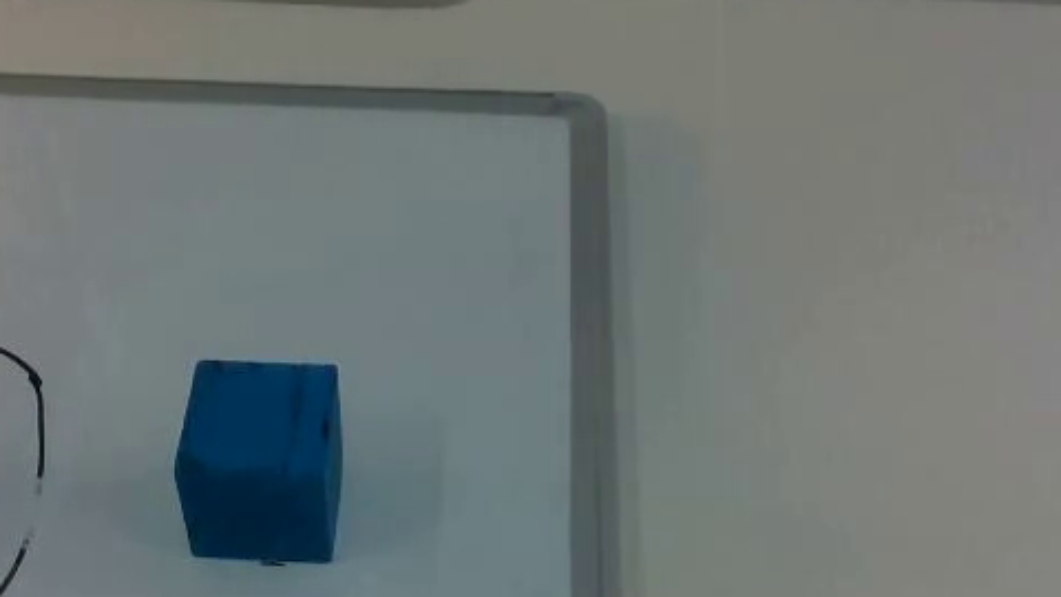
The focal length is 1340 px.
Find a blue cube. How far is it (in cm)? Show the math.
Location: (259, 441)
Edges: (254, 560), (263, 363)
Apparent size = sqrt((263 - 254)^2 + (560 - 363)^2) = 197 px
Actual size ≈ 6.9 cm
Depth = focal length * actual size / apparent size = 1340 * 6.9 / 197 = 46.9 cm
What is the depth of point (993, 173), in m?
0.616
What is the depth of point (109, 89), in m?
0.660
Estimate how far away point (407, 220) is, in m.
0.593
